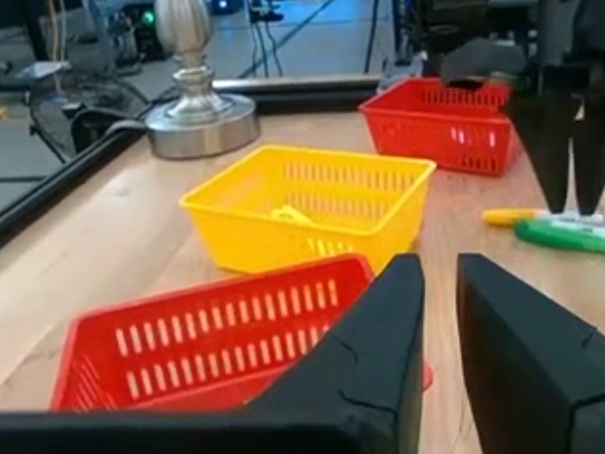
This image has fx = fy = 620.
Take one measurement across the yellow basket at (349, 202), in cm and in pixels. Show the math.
True span: about 16.4 cm
Edge pixels: (186, 209), (422, 209)
Span in the image = 422 - 186 = 236 px
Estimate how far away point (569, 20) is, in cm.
39.7
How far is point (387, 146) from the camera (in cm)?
61.0
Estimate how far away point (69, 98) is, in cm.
296.1
